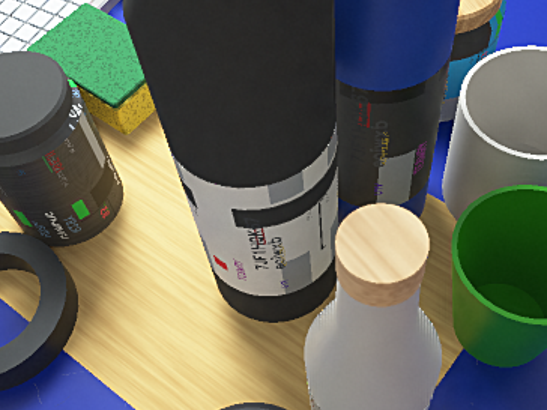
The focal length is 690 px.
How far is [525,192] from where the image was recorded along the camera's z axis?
0.394 m

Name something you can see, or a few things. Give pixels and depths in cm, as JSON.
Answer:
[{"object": "bottle", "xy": [373, 349], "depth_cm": 25.6}]

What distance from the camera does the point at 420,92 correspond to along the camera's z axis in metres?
0.374

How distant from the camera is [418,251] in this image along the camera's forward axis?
8.64 inches

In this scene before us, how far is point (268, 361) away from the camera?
446 millimetres

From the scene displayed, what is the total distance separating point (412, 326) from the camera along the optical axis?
25.5 centimetres

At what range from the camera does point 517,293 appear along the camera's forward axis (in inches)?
17.84

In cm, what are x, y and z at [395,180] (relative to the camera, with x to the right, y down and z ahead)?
(7.6, -1.5, 43.4)

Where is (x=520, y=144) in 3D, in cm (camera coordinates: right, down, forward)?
(18.5, -4.4, 52.1)

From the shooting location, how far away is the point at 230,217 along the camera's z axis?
35.8cm

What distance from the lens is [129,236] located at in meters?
0.511
